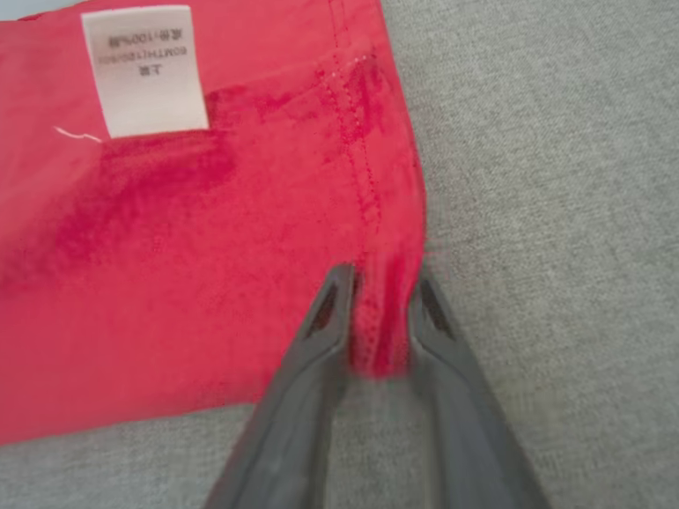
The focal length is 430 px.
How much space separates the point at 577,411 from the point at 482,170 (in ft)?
0.203

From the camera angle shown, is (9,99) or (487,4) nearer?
(487,4)

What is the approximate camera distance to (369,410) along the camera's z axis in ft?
0.316

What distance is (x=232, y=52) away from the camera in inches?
6.44

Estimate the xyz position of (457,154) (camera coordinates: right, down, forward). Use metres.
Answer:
(0.033, -0.028, 0.116)

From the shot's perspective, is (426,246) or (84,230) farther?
(84,230)

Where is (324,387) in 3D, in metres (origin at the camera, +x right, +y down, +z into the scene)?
(-0.002, 0.021, 0.072)

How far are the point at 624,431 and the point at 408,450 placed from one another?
43mm

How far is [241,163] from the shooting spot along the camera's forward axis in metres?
0.129

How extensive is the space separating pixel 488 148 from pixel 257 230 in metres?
0.067

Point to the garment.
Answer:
(93, 267)

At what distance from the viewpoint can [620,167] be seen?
10.1 centimetres

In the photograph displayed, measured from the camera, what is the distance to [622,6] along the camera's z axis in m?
0.125

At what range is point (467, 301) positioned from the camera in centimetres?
9.9

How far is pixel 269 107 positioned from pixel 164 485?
0.340 ft

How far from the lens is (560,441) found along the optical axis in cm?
8.3

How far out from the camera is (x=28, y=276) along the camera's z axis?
0.421 feet

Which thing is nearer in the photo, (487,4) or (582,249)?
(582,249)

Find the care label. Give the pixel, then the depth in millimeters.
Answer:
(144, 71), 119 millimeters
